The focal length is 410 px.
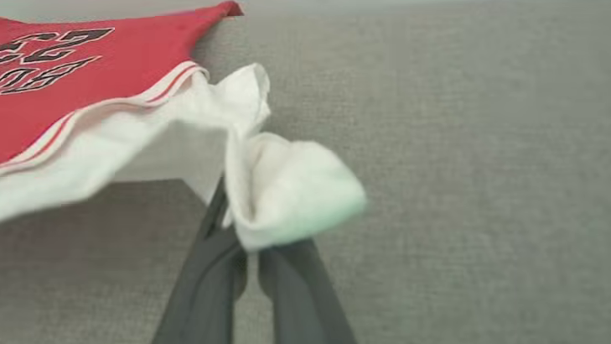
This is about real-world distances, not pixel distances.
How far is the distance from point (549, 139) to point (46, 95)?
282mm

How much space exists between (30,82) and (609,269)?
32.8cm

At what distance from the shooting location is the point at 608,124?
0.221 meters

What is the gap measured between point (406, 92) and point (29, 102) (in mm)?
224

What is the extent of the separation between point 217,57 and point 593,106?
21.6 centimetres

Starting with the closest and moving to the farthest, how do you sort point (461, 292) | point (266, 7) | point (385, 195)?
1. point (461, 292)
2. point (385, 195)
3. point (266, 7)

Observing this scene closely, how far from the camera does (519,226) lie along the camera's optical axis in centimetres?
18.3

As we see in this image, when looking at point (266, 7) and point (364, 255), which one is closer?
point (364, 255)

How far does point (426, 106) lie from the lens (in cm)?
22.8

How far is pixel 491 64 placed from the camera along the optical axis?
254mm

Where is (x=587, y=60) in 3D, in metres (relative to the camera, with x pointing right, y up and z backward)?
(0.164, 0.065, -0.256)

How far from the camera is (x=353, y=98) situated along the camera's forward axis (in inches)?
9.20

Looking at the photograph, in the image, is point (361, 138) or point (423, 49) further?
point (423, 49)

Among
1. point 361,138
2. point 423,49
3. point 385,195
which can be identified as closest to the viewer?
point 385,195

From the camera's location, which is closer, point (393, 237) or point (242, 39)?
point (393, 237)

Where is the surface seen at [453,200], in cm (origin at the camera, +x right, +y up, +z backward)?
(6.4, -1.2, -19.0)

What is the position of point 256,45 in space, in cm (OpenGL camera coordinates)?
(-3.4, 8.7, -27.6)

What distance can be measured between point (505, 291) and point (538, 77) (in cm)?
13.7

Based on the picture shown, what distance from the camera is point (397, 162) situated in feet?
0.668

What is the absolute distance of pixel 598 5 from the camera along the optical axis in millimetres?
305

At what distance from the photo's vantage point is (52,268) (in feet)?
0.551

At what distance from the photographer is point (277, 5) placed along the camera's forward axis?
492mm

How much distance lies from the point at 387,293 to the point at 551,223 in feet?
0.256
